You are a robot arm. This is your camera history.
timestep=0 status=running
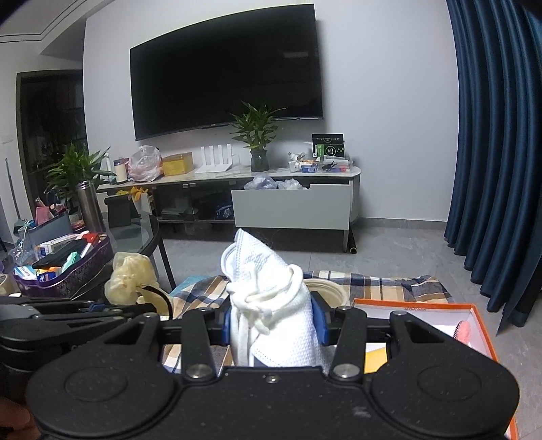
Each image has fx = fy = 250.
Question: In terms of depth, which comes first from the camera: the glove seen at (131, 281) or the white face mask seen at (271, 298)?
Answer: The white face mask, it seems.

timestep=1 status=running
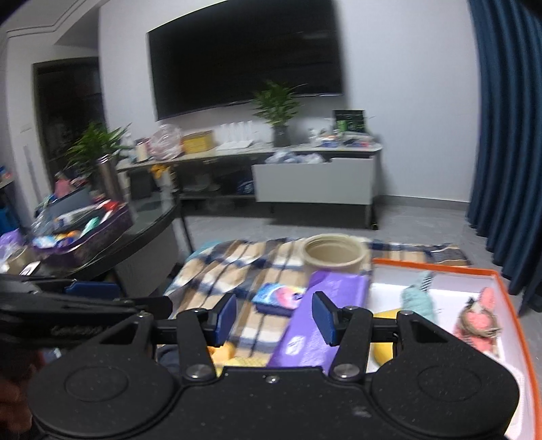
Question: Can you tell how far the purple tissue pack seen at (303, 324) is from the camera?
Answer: The camera is 22.4 cm from the purple tissue pack seen at (303, 324).

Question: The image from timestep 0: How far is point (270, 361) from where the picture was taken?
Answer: The depth is 9.6 cm.

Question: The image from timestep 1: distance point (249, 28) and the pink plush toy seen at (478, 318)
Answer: That's roughly 178.8 cm.

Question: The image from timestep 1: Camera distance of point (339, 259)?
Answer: That's 35.7 cm.

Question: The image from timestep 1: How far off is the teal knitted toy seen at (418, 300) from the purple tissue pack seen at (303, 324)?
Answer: ~13.3 cm

